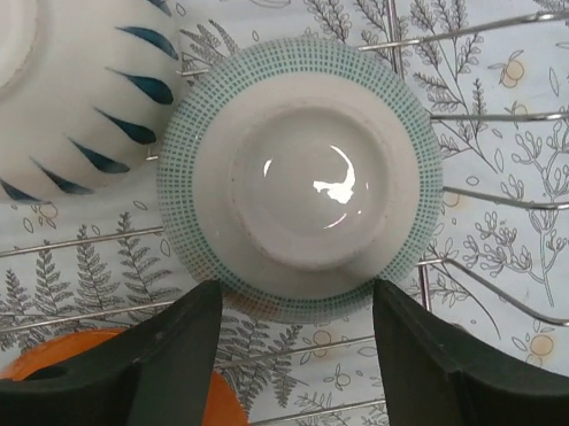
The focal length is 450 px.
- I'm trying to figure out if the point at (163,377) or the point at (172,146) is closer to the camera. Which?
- the point at (163,377)
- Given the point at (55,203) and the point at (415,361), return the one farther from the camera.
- the point at (55,203)
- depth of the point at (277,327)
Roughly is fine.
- 22 cm
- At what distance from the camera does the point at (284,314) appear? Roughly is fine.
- 14 cm
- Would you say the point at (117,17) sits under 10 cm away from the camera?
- no
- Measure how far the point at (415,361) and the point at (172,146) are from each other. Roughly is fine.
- 9 cm
